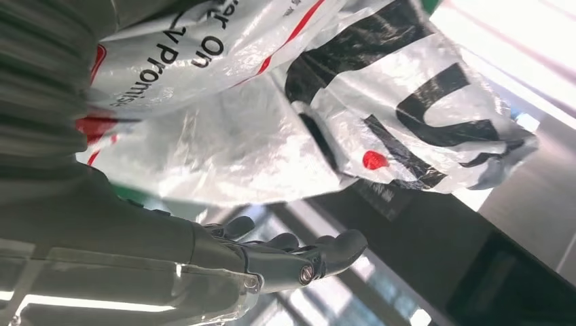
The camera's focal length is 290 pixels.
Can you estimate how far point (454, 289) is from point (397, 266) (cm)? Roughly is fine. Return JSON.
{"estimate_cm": 7}
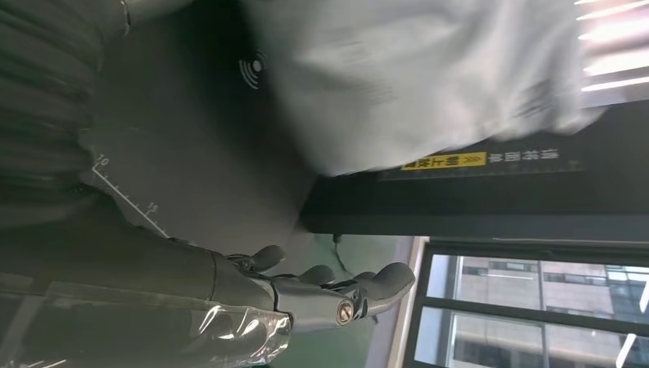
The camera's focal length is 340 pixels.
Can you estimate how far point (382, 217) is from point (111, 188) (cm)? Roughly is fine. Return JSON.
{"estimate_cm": 24}
